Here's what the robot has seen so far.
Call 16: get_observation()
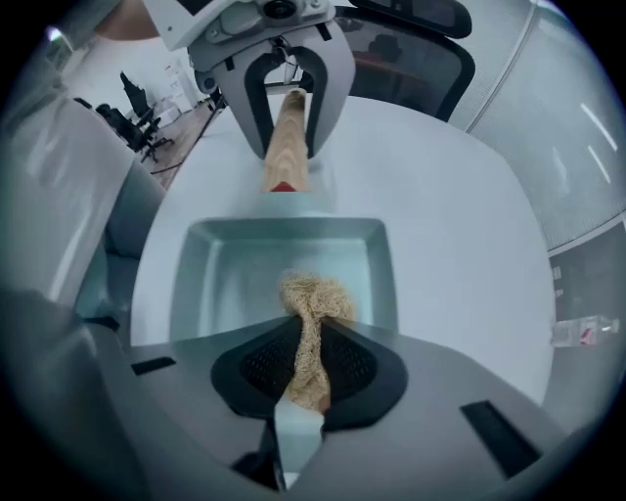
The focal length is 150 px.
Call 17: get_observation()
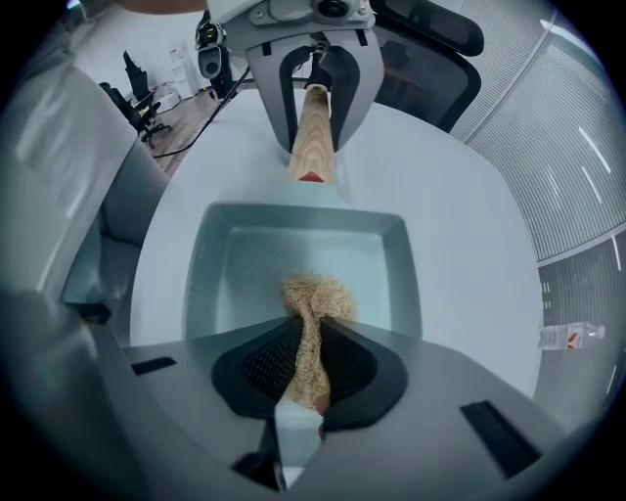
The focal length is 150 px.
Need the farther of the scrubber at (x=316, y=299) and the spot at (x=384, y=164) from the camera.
spot at (x=384, y=164)

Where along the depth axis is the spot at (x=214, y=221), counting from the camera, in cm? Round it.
11

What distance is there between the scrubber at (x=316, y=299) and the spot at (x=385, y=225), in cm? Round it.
9

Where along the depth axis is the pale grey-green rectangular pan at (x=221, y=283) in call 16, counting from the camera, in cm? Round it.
12

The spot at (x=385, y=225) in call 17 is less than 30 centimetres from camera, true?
yes

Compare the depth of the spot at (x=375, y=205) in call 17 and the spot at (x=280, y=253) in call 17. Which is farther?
spot at (x=375, y=205) in call 17

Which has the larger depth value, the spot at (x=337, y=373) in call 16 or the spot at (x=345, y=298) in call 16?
spot at (x=345, y=298) in call 16

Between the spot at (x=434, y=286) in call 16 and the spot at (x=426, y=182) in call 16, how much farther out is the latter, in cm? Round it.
4

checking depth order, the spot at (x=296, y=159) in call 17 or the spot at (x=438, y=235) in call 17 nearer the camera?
spot at (x=296, y=159) in call 17

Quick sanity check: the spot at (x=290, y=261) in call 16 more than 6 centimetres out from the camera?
yes

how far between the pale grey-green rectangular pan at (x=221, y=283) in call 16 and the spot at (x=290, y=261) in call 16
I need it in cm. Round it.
7

